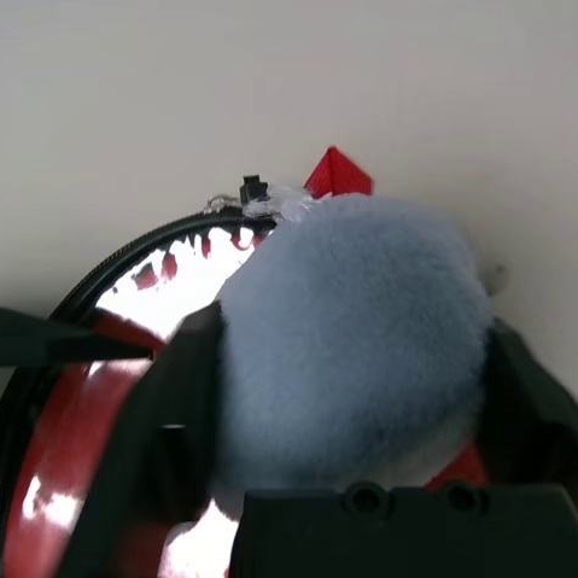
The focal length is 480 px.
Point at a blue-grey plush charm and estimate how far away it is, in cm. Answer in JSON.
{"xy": [358, 309], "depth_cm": 10.5}
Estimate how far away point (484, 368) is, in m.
0.107
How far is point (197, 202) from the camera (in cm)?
18.2
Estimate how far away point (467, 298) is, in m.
0.111
